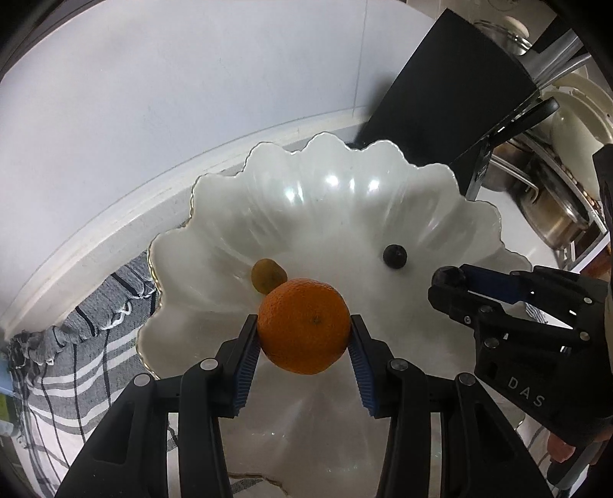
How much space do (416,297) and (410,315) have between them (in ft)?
0.059

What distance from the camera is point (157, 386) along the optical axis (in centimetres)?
6.5

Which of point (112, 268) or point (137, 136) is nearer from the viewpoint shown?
point (137, 136)

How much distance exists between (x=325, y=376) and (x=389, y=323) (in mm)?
65

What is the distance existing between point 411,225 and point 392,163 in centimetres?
6.3

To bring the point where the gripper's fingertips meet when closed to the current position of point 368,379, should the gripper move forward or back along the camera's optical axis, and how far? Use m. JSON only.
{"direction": "back", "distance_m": 0.056}

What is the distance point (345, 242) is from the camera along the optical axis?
0.686 feet

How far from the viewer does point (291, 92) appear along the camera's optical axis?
8.05 inches

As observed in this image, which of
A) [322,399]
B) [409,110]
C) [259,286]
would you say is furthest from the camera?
[409,110]

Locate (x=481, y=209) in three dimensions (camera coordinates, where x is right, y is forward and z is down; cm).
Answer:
(16.5, 16.9, -4.8)

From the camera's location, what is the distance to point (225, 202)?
0.172m

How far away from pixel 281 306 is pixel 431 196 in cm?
18.4

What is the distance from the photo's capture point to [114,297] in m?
0.173

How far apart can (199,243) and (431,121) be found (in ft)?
0.780

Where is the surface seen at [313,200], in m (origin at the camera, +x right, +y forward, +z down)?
(0.009, 0.212, -0.055)

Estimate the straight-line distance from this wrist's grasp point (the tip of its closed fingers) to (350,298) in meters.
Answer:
0.065

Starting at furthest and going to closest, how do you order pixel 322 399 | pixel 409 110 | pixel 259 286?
pixel 409 110 → pixel 259 286 → pixel 322 399

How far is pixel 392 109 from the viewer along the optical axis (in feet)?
0.682

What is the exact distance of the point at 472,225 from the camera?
0.578 feet

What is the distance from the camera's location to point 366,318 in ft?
0.574

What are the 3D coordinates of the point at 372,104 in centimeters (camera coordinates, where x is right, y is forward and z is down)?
(10.2, 28.5, -23.3)

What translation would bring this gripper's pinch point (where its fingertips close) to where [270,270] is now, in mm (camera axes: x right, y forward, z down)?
(-24, 39, -28)

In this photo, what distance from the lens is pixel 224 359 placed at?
0.269 ft

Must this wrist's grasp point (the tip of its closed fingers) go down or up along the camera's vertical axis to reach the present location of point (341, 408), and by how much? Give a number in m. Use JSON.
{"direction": "down", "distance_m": 0.064}

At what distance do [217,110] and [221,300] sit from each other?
16.9 cm

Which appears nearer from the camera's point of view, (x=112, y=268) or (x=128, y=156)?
(x=128, y=156)
